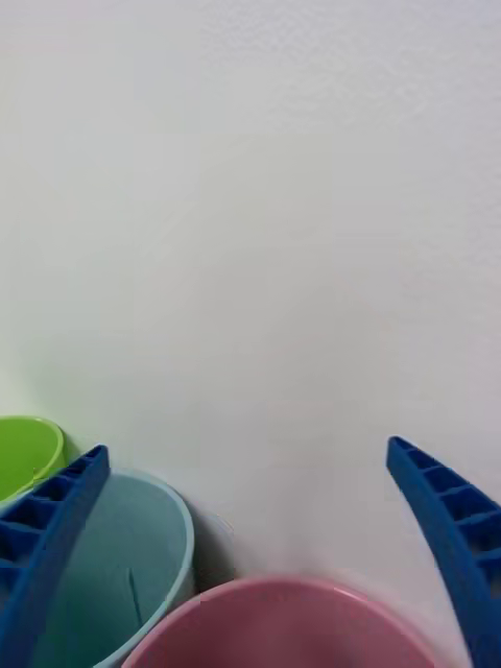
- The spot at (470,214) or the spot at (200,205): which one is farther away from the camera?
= spot at (200,205)
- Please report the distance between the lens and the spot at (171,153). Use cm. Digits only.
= 22.3
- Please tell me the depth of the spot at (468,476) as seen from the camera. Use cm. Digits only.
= 17.6
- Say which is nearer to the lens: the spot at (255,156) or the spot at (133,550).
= spot at (255,156)
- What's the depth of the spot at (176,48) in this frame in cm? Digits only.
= 20.2
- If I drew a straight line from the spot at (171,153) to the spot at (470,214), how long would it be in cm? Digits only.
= 15.3
